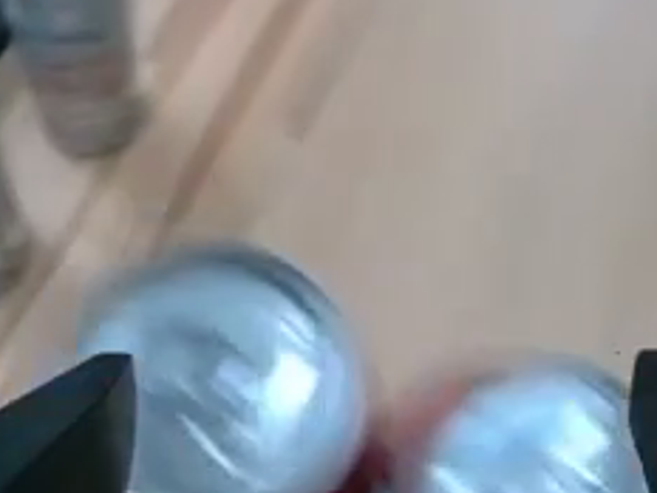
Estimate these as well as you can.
Depth check: which is nearer the camera, the surface at (222,406) or the surface at (564,21)?
The surface at (222,406) sits closer.

So how far is the surface at (564,21) from the surface at (519,225)? Answer in mm.
roughly 101 mm

Which is nearer in depth, the surface at (332,471) or the surface at (185,49)?
The nearer one is the surface at (332,471).

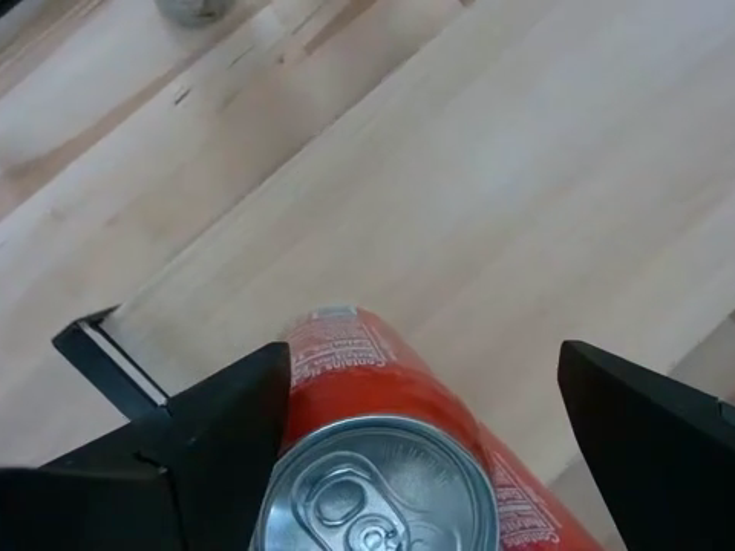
Depth check: which is nearer the camera, the surface at (602,124) or the surface at (65,288)?
The surface at (602,124) sits closer.

So how far is the surface at (610,193) from the surface at (444,117)? Answer in mm.
roughly 88 mm

Which is nearer in depth, the surface at (225,458) or the surface at (567,179)?
The nearer one is the surface at (225,458).

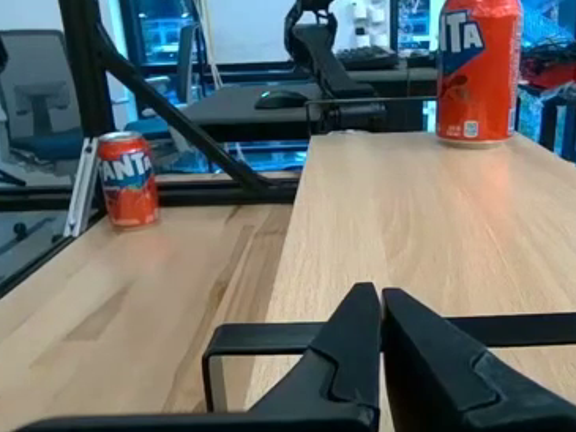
Depth check: which is nearer the camera, the surface at (73,327) or the surface at (340,262)?
The surface at (340,262) sits closer.

So how far is the surface at (43,221) from the surface at (205,281)? Answer in mm.
roughly 421 mm

Which is nearer in depth, the surface at (283,119) or the surface at (139,353)?
The nearer one is the surface at (139,353).

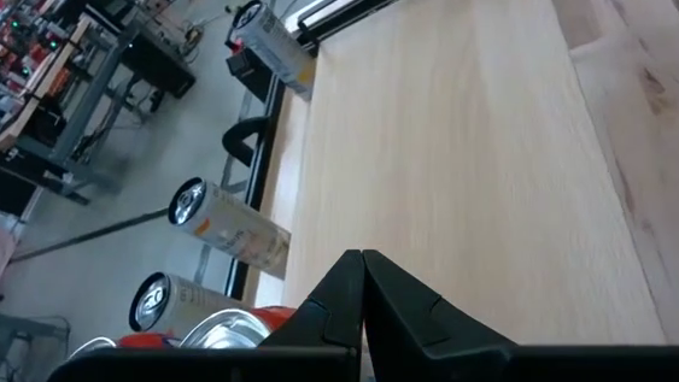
Depth check: which is nearer the camera, the surface at (452,278) or the surface at (113,207)?
The surface at (452,278) sits closer.

So how far is the surface at (138,175) from the surface at (159,177)? Answer in mm.
roughly 399 mm

Which is nearer in depth, the surface at (329,84) or the surface at (138,175)?
The nearer one is the surface at (329,84).

